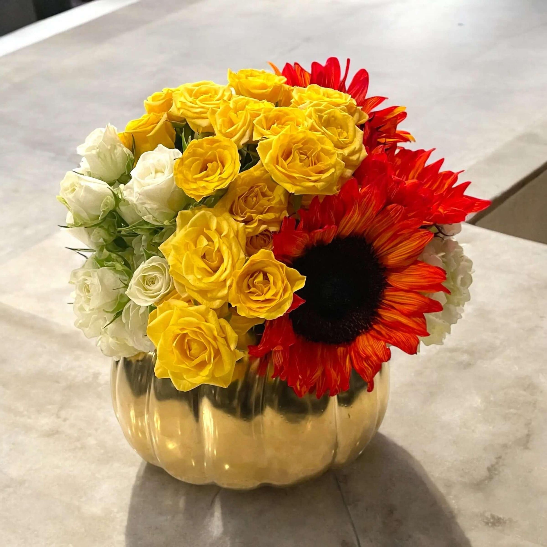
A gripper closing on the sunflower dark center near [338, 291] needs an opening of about 6.3 cm.
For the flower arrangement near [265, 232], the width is 23.6 cm.
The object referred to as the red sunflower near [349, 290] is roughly 13.1 cm long.
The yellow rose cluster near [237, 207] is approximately 12.2 cm in width.
